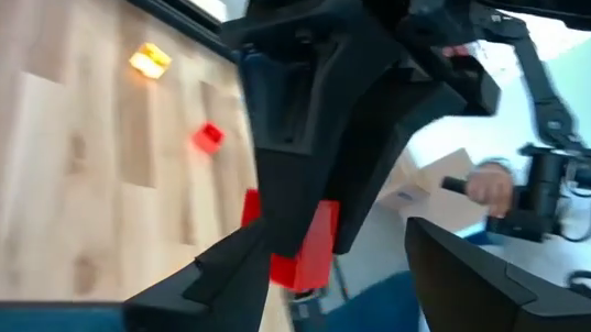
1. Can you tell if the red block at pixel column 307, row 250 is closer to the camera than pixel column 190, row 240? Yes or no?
yes
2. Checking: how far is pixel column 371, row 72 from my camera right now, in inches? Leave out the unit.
4.4
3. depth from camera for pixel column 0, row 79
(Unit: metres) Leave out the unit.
0.342
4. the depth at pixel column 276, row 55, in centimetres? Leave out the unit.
12.4
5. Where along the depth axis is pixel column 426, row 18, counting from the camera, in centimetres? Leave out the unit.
12.0
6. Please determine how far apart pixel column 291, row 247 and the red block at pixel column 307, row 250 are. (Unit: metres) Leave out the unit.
0.007
